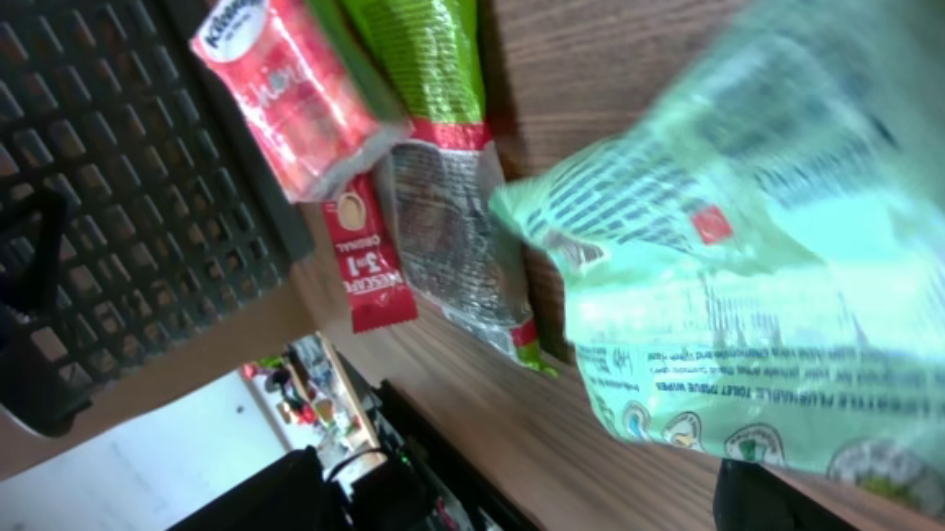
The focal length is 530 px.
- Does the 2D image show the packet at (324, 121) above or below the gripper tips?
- above
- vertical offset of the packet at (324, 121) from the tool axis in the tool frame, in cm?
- up by 4.7 cm
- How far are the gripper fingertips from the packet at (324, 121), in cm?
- approximately 13.9 cm
